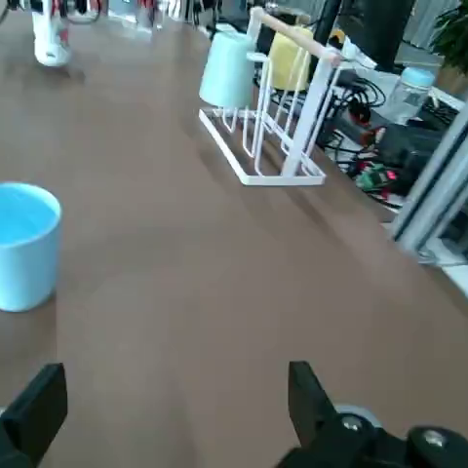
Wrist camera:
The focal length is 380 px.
How far is the blue cup @ (1, 224) displaced vertically from the end effector's aim, in the end effector frame (cm)?

4.5 cm up.

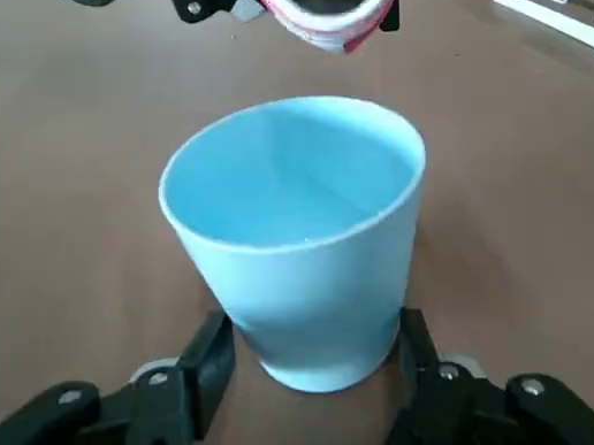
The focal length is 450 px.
How far is the blue ceramic cup @ (289, 200) displaced vertically from the end effector's aim, in the end effector frame (cm)?

4.1 cm up.

